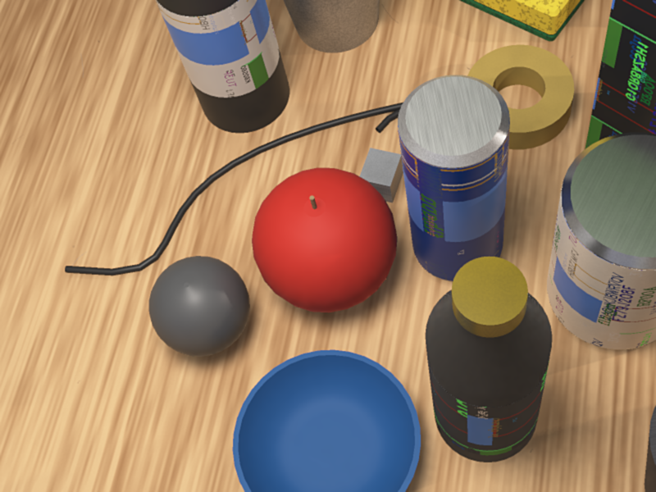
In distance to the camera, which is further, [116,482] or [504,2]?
[504,2]

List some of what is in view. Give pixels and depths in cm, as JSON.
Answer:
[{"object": "ball", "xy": [199, 306], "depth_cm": 51.9}, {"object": "bowl", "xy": [327, 428], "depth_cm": 52.9}]

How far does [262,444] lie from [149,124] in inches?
9.42

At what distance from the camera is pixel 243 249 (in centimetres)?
59.2

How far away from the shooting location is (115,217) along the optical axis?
0.615m

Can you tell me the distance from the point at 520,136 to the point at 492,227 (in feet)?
0.311

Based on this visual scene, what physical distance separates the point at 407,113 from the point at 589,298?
0.132 meters

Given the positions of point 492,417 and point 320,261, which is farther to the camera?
point 320,261

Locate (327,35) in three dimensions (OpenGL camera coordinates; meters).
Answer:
(0.000, 0.138, -0.632)

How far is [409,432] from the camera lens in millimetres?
507

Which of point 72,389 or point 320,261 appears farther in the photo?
point 72,389

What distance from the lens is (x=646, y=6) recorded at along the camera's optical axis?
17.52 inches

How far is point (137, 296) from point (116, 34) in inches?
8.21

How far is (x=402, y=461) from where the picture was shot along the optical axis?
505mm

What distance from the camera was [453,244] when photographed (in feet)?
1.697

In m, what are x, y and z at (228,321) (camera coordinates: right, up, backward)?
(-0.054, -0.041, -0.526)

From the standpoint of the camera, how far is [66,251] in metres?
0.609

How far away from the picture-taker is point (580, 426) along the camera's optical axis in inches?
20.29
